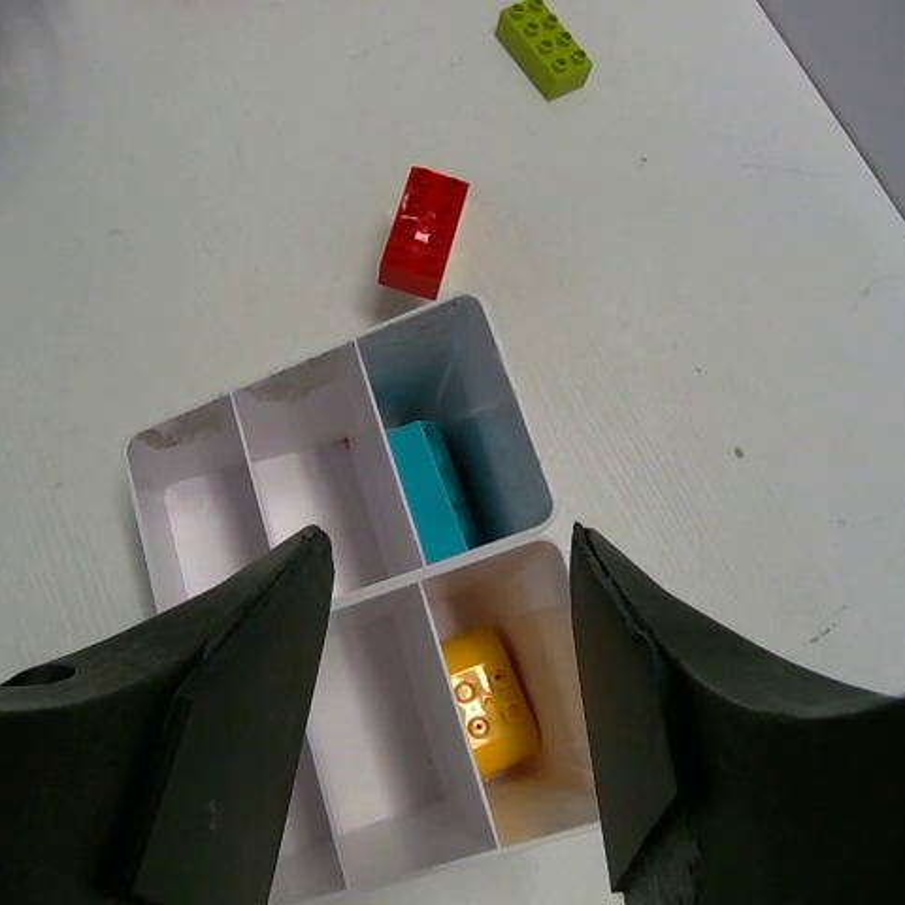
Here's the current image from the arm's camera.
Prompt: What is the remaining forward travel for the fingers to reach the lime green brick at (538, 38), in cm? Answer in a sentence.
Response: For the fingertips to be even with the lime green brick at (538, 38), the arm must advance 44 centimeters.

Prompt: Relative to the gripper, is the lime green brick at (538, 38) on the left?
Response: no

